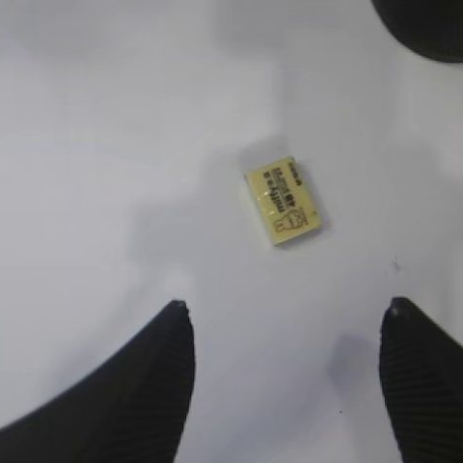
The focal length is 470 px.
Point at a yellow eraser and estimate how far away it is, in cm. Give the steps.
Position in the image: (285, 201)
Opposite edges: (269, 163), (298, 237)
Span in pixels = sqrt((298 - 269)^2 + (237 - 163)^2) = 79 px
True span: about 3.3 cm
Depth = focal length * true span / span in pixels = 470 * 3.3 / 79 = 19.6 cm
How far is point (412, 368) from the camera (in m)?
0.095
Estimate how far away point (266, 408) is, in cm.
19.4
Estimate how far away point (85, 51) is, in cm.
20.3
